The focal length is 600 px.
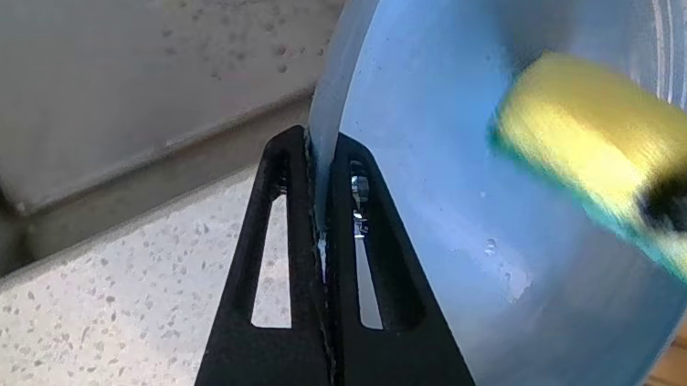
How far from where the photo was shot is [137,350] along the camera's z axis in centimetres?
28.5

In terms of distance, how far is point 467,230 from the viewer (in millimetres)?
214

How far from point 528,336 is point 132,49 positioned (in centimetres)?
38.3

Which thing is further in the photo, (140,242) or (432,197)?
(140,242)

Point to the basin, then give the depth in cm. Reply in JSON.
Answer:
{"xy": [77, 4], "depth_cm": 45.5}

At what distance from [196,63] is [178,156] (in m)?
0.08

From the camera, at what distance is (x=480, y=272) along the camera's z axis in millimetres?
224

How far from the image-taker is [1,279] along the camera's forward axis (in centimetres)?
25.6

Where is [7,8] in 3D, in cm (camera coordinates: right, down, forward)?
(-26.5, -14.7, 43.2)

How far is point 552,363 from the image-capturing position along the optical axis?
9.40 inches

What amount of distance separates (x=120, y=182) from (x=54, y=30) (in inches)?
5.32

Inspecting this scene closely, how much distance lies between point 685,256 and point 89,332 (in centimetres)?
24.1

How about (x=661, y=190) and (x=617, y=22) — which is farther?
(x=617, y=22)

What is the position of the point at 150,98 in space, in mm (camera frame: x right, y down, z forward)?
(-164, -81, 485)

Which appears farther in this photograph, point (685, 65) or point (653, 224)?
point (685, 65)

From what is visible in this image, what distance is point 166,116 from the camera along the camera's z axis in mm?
491

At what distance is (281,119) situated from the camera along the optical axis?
1.691ft

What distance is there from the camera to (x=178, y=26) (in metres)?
0.49
